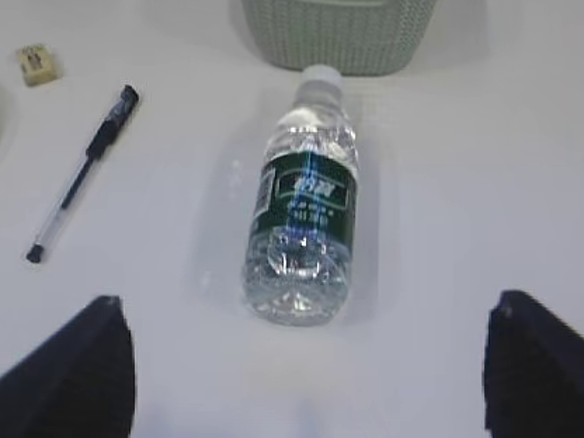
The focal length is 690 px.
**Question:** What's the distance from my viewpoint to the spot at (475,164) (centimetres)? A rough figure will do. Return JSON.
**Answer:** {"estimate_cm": 47}

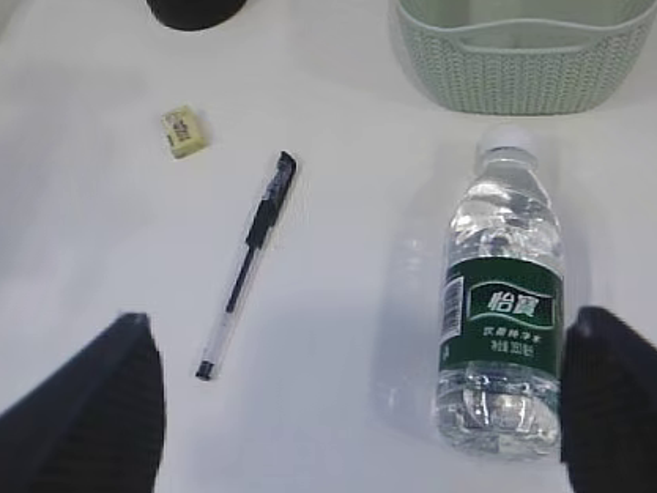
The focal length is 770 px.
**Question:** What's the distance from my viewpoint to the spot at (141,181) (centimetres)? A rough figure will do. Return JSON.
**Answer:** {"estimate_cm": 51}

